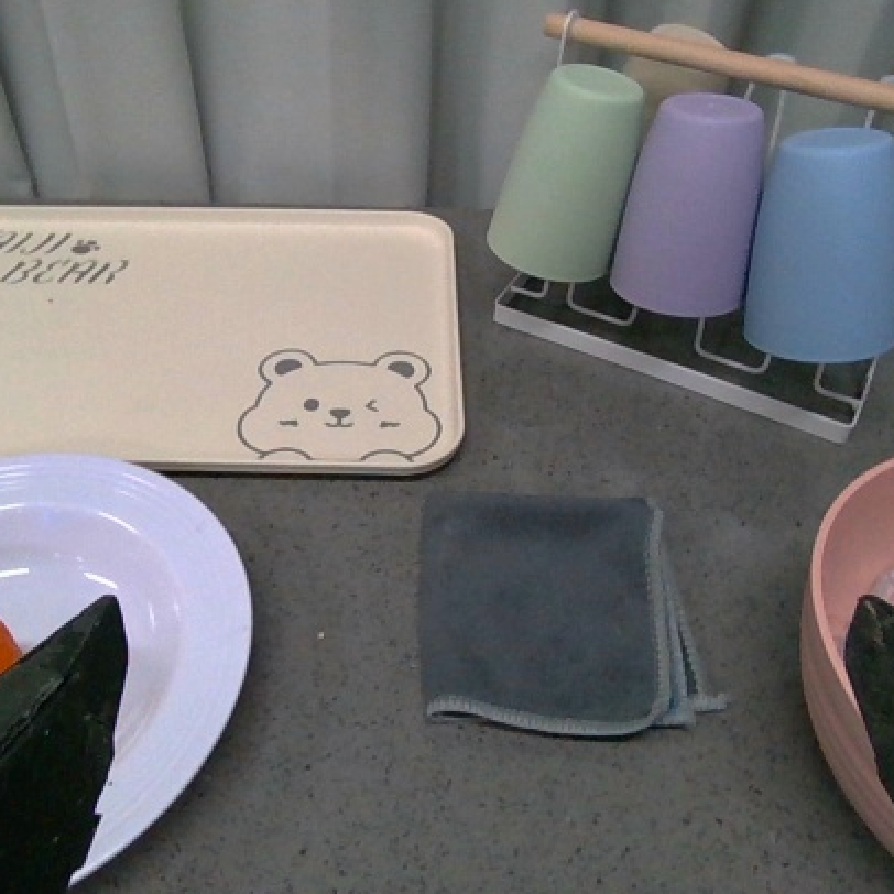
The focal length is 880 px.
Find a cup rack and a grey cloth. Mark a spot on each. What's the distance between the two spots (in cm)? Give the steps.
Cup rack: pixel (707, 357), depth ≈ 54.6 cm
Grey cloth: pixel (555, 633), depth ≈ 39.5 cm
Gap in the image plane ≈ 18.2 cm
Depth gap = 54.6 - 39.5 = 15.1 cm
Straight-line distance = √(gap in the image plane² + depth gap²) = √(18.2² + 15.1²) = 23.6 cm
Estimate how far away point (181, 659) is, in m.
0.365
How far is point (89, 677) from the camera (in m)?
0.089
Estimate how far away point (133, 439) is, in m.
0.501
